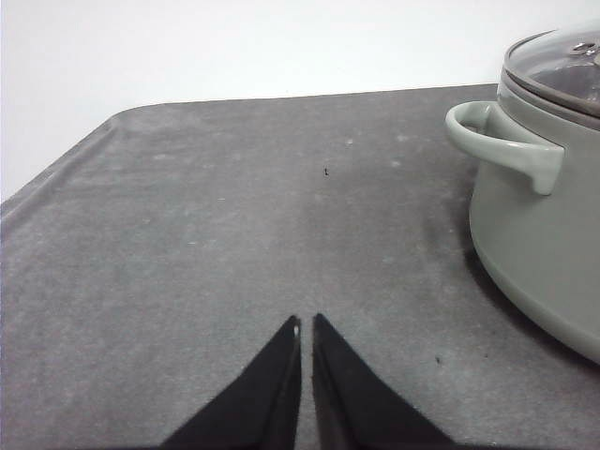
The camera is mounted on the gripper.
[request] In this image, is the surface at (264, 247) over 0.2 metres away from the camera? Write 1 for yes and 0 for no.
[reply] 1
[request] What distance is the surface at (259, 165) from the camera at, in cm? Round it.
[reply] about 51 centimetres
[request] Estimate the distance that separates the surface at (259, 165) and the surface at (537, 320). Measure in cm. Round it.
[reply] about 35 centimetres
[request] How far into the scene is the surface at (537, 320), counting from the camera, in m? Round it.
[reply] about 0.24 metres
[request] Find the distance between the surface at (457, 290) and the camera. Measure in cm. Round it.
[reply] about 30 centimetres
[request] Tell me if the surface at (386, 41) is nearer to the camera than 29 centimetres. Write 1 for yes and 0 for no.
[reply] 0
